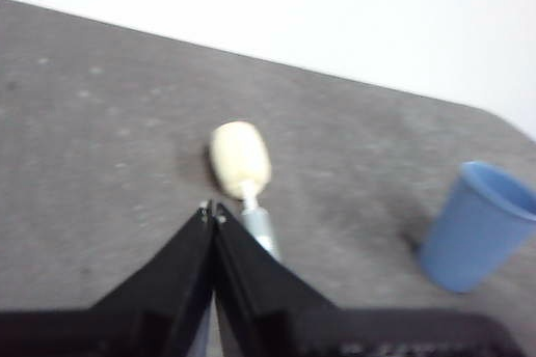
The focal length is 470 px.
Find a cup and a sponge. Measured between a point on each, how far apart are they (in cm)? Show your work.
Cup: pixel (479, 225), depth ~ 41.9 cm
Sponge: pixel (240, 159), depth ~ 45.4 cm
Offset in the image plane ~ 21.6 cm
Depth offset = 45.4 - 41.9 = 3.5 cm
Straight-line distance = sqrt(offset in the image plane**2 + depth offset**2) = sqrt(21.6**2 + 3.5**2) = 21.9 cm
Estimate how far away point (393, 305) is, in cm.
40.5
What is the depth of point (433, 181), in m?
0.662
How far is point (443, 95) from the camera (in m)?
1.008
